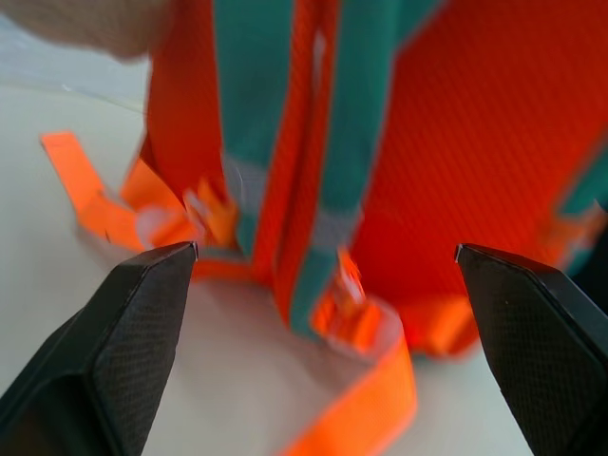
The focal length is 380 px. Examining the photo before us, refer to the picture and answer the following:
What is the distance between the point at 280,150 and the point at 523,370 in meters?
0.087

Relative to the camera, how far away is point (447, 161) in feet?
0.403

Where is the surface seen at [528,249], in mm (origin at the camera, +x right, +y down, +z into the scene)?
(84, 8, 136)

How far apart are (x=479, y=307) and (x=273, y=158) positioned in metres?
0.075

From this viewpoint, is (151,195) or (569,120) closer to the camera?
(569,120)

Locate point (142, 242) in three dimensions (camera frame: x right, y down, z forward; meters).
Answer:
(-0.084, 0.008, 0.200)

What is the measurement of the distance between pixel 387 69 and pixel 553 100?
59 millimetres

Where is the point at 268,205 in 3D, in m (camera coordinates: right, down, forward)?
(-0.011, -0.008, 0.135)

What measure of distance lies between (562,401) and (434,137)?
0.269ft

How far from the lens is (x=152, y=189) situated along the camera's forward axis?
0.705ft

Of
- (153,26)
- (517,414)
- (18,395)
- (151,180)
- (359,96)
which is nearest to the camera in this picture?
(18,395)

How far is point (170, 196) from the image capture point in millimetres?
211

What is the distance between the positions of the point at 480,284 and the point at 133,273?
7.8cm

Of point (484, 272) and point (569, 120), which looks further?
point (569, 120)

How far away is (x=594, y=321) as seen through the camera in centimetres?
5.9

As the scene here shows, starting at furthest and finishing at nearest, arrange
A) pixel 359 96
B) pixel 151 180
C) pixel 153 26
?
1. pixel 151 180
2. pixel 153 26
3. pixel 359 96

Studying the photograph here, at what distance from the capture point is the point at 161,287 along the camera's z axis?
7.7cm

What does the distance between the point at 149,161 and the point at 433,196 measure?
15.6 centimetres

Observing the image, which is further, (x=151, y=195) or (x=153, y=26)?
(x=151, y=195)

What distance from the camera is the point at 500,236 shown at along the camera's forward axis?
134mm

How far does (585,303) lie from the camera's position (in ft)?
0.207

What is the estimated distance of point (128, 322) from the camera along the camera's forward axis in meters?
0.063

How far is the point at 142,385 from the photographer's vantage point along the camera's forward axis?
6.7 centimetres
